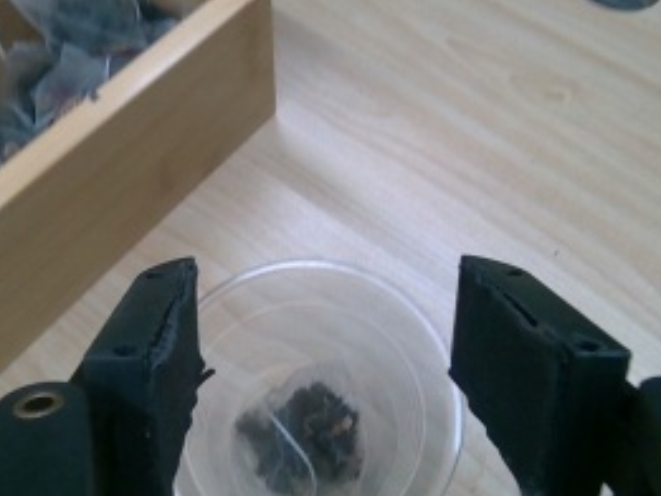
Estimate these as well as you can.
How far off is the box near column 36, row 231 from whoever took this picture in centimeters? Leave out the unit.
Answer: 18.0
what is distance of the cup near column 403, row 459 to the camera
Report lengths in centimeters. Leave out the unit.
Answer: 20.5
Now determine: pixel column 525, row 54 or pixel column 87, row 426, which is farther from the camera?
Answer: pixel column 525, row 54
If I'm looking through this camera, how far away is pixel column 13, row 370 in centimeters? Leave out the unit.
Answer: 21.0
